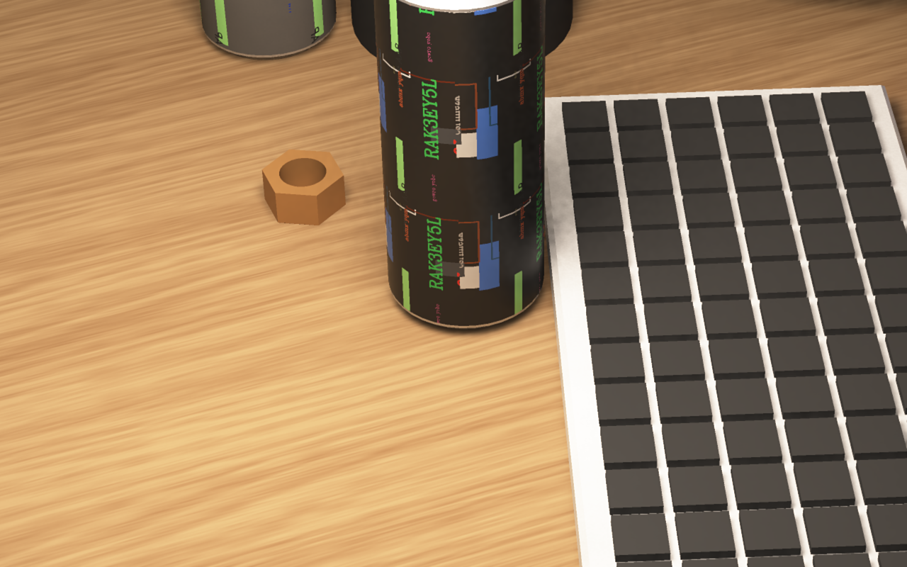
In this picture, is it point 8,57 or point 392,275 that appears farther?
point 8,57

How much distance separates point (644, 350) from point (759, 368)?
0.124 feet

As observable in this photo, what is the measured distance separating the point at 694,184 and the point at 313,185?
13.3 centimetres

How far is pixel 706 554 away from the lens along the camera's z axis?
66.5 cm

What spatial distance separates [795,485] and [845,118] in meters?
0.186

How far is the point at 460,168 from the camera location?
71.8 cm

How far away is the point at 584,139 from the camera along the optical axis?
818 mm

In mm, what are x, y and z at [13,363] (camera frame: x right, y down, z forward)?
(-146, 27, 758)

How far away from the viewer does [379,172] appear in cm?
83.4

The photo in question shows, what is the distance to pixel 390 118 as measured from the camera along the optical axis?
72.1 cm

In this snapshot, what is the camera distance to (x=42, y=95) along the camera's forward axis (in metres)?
0.876

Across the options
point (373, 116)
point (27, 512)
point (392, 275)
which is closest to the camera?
point (27, 512)

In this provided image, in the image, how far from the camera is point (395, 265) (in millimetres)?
761

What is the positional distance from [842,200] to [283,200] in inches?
7.68

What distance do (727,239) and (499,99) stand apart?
0.369ft

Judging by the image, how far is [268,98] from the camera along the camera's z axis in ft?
2.857

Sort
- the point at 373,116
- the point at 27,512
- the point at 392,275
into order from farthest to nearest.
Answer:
the point at 373,116 > the point at 392,275 > the point at 27,512

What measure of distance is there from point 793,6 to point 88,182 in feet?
0.948

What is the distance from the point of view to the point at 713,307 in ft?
2.449

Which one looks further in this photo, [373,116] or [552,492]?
[373,116]

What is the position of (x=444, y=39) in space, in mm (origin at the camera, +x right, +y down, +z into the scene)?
(-3, -73, 687)

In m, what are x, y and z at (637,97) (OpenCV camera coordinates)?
(0.068, -0.068, 0.842)

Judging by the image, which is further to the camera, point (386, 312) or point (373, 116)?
point (373, 116)
